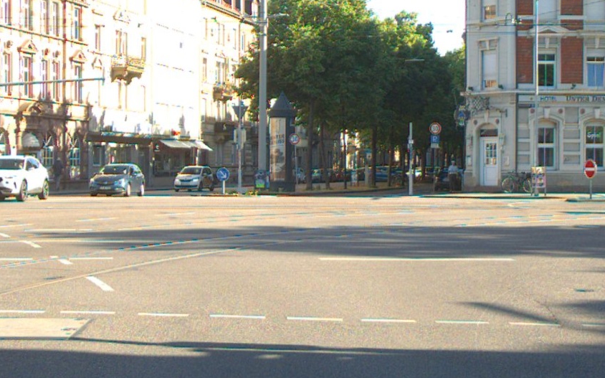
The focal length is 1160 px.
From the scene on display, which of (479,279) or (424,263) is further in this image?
(424,263)

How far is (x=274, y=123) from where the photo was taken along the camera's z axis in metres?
65.2

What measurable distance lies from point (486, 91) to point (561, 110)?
3811 millimetres

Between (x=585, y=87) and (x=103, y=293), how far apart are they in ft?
161

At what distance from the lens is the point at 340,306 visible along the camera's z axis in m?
11.5

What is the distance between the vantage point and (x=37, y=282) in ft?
43.2

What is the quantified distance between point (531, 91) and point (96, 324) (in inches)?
1973

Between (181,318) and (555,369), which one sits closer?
(555,369)

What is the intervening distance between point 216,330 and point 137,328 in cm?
67

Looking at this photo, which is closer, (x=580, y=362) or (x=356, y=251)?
(x=580, y=362)

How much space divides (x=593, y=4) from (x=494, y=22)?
4961 millimetres

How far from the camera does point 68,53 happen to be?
72961 millimetres

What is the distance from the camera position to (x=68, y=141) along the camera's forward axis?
7297 centimetres

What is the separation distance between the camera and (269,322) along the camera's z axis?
1035 cm

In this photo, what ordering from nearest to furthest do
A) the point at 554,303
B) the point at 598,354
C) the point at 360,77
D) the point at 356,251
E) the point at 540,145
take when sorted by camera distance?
1. the point at 598,354
2. the point at 554,303
3. the point at 356,251
4. the point at 540,145
5. the point at 360,77

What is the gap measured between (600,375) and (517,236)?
1351cm

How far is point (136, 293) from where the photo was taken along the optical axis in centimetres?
1232

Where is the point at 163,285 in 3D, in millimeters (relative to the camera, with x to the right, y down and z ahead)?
(-1587, 1045, 13136)

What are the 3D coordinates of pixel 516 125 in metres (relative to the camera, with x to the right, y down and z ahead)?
(10.68, -2.99, 58.03)

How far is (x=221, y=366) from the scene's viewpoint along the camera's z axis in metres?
8.27

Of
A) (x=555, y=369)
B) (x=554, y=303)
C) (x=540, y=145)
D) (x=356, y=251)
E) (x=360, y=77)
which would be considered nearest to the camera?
(x=555, y=369)

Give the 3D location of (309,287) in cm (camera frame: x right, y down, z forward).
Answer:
(8, 107, 1325)

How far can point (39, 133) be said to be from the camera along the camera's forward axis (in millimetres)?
69116
